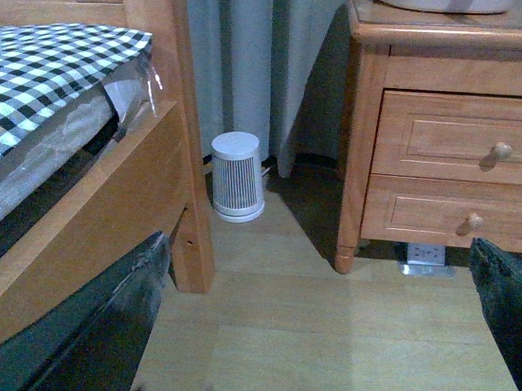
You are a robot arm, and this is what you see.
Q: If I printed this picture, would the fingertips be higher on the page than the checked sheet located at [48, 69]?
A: no
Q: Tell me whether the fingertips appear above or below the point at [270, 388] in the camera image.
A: above
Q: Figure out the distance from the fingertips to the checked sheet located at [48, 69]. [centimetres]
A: approx 32.2 cm
